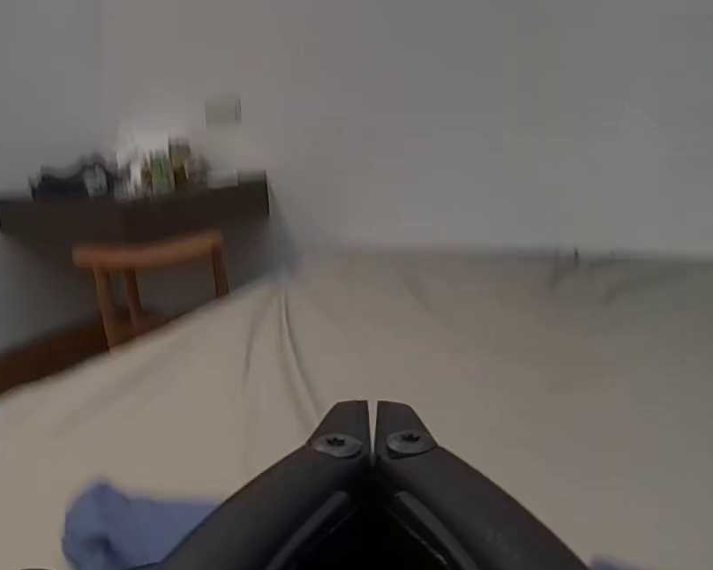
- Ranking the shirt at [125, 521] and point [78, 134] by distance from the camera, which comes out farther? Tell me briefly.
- Point [78, 134] is the farther one.
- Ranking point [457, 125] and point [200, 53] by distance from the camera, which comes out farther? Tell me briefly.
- Point [200, 53] is the farther one.
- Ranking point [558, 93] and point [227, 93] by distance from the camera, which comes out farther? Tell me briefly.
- Point [227, 93] is the farther one.
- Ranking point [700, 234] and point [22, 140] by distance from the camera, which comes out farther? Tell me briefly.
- Point [22, 140] is the farther one.
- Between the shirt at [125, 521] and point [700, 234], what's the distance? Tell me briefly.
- Estimated: 139 centimeters.
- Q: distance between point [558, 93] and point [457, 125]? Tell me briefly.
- That's roughly 30 centimeters.
